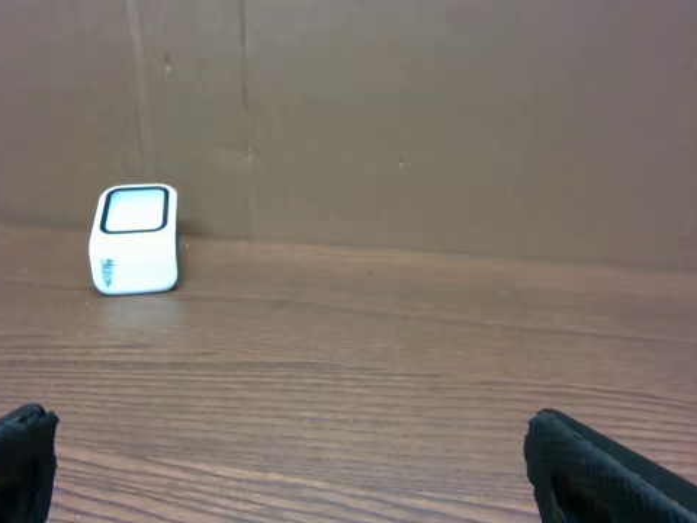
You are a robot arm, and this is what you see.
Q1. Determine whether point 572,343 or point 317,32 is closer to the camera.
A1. It looks like point 572,343 is nearer.

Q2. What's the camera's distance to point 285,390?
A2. I'd say 37.8 cm.

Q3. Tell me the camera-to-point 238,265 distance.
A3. Around 57.6 cm.

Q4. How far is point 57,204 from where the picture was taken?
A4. The depth is 65.5 cm.

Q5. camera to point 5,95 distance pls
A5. Somewhere near 59.5 cm.

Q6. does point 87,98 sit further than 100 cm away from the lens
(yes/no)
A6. No.

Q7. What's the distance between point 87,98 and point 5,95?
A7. My estimate is 12.5 cm.

